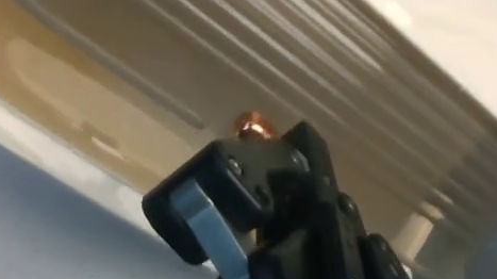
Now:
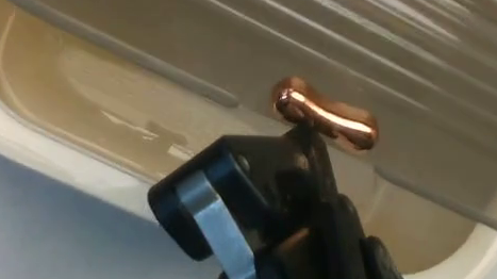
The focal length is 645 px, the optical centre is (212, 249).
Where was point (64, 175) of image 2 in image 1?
[31, 155]
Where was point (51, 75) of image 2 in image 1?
[4, 63]
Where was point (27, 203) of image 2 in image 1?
out of view
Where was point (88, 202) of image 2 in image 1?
[25, 189]
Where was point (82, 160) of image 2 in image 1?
[49, 144]
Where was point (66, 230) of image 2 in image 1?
[0, 213]
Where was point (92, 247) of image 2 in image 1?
[23, 232]
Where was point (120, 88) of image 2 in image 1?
[69, 86]
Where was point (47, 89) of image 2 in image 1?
out of view
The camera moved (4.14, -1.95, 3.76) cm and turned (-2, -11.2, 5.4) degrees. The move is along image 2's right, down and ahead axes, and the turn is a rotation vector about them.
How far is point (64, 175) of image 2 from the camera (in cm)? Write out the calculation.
In image 1: (31, 155)
Lens distortion: small
Corrected for the turn = (31, 155) rotated by (2, 11.2, -5.4) degrees = (152, 147)
Disparity in x = 152 − 64 = 88 px
Pixels from centre = 152 − 212 = -60 px
Depth = (focal length × move right − pixels from centre × move ahead) ÷ disparity = (645 × 4.14 − (-60) × 3.76) ÷ 88 = (2670.3 − (-225.6)) ÷ 88 = 2895.9 ÷ 88 = 32.9 cm
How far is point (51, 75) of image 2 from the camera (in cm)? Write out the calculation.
In image 1: (4, 63)
Lens distortion: small
Corrected for the turn = (4, 63) rotated by (2, 11.2, -5.4) degrees = (118, 61)
Disparity in x = 118 − 51 = 67 px
Pixels from centre = 118 − 212 = -94 px
Depth = (focal length × move right − pixels from centre × move ahead) ÷ disparity = (645 × 4.14 − (-94) × 3.76) ÷ 67 = (2670.3 − (-353.44)) ÷ 67 = 3023.74 ÷ 67 = 45.1 cm
